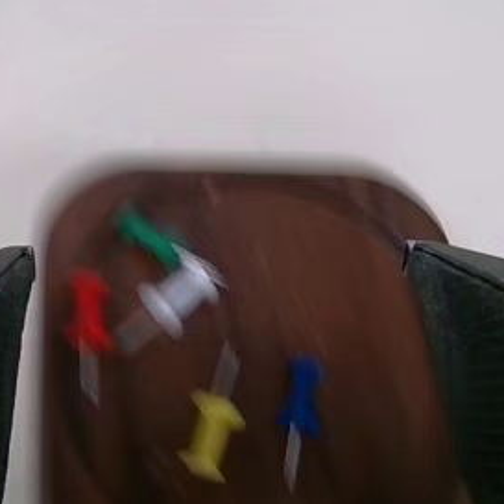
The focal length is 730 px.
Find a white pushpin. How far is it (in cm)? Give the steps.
Pixel: (196, 281)
Edges: (122, 346), (209, 264)
Size in pixels = √((209 - 122)² + (346 - 264)²) = 120 px
Actual size ≈ 2.5 cm
Depth = focal length × actual size / size in pixels = 730 × 2.5 / 120 = 15.2 cm
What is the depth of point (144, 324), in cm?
14.2
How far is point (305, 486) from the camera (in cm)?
13.1
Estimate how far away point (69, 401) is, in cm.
13.3
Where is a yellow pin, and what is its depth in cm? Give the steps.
Pixel: (220, 416)
Edges: (203, 477), (221, 396)
Size in pixels = √((221 - 203)² + (477 - 396)²) = 83 px
Actual size ≈ 1.5 cm
Depth = focal length × actual size / size in pixels = 730 × 1.5 / 83 = 13.2 cm
